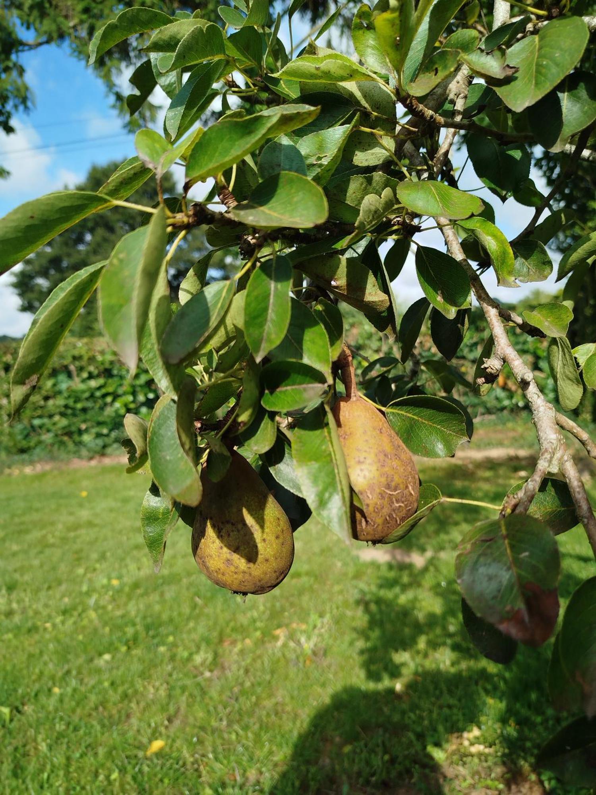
If you measured the longest edge of the yellow-green pear at x=241, y=532 and of the pear stem at x=348, y=373, which would be greater?
yellow-green pear
will need to grip the pear stem at x=348, y=373, how wide is it
(Unit: m)
0.008
0.1 m of clearance, enough for the yellow-green pear at x=241, y=532? Reply YES or NO.
YES
Width across the leaf with brown spots at x=511, y=576, please. (Unit: m)
0.050
